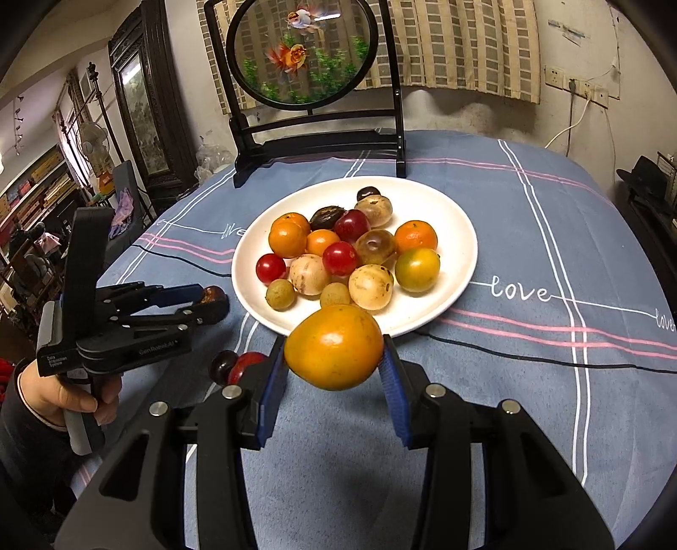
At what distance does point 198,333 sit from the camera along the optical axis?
0.242 meters

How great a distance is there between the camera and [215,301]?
0.212 m

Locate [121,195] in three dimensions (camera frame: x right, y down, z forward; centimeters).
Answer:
(-160.2, -60.7, 138.7)

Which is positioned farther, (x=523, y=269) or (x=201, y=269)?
(x=201, y=269)

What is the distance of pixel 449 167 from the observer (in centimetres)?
39.1

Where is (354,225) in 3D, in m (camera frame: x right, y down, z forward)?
(0.019, -0.051, 0.261)

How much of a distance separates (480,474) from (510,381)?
0.075 m

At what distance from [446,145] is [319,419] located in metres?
0.535

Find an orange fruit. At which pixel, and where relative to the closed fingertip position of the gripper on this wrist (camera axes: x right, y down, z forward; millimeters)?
(334, 347), offset (-1, -10, -36)

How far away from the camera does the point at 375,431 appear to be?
0.156 m

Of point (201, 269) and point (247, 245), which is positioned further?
point (201, 269)

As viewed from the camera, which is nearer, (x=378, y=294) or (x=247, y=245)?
(x=378, y=294)

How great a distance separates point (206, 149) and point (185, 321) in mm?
1594

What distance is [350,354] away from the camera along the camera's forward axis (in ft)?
0.305

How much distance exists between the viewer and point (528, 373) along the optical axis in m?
0.152

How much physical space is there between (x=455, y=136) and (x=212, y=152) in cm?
140.3

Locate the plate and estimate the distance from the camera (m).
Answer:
(457, 292), 0.185 m

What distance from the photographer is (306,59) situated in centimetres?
35.1

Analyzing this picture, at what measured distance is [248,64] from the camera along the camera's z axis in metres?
0.371

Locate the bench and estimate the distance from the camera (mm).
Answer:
(529, 380), 148 mm
